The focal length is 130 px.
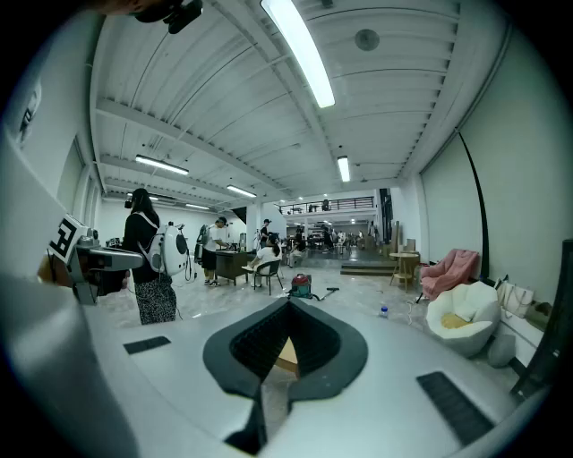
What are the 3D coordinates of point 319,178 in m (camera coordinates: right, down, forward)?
(0.915, -1.593, 3.892)

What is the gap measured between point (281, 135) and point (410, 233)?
399.6 centimetres

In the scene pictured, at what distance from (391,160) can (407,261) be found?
2372mm

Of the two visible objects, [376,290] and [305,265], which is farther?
[305,265]

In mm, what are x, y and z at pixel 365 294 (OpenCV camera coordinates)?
(1444, 1198, 2217)

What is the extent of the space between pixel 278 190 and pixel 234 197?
174.8cm

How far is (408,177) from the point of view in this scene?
274.1 centimetres

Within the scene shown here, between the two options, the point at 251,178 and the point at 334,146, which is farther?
the point at 251,178

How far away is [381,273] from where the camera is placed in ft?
10.562

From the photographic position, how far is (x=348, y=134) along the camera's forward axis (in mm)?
1983

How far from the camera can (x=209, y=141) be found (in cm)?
204.1

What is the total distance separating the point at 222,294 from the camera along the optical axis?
2.357 m

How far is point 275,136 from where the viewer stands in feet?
6.930

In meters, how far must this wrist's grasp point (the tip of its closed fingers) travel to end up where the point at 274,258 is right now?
2.537

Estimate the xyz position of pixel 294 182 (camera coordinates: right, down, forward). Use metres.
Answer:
(0.166, -1.563, 4.167)

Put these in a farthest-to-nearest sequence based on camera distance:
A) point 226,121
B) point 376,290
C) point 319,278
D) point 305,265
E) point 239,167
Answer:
point 305,265
point 319,278
point 239,167
point 376,290
point 226,121

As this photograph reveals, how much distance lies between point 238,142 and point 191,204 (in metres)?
4.201

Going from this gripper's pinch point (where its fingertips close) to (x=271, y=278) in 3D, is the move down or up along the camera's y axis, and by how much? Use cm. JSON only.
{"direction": "down", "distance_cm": 122.4}

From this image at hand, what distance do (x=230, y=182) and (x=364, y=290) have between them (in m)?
4.643

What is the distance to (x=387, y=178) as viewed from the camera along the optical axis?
3.563 m

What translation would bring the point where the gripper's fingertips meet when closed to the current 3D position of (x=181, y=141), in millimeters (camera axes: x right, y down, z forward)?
(-1767, -1530, 1537)

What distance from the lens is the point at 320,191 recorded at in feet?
15.010

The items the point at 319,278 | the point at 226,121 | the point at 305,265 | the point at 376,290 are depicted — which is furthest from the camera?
the point at 305,265

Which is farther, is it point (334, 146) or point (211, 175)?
point (211, 175)

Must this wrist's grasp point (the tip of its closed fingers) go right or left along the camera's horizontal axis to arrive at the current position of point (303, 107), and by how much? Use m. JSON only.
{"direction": "right", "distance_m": 0.183}

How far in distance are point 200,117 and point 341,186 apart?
4.142 m

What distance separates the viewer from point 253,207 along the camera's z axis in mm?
5206
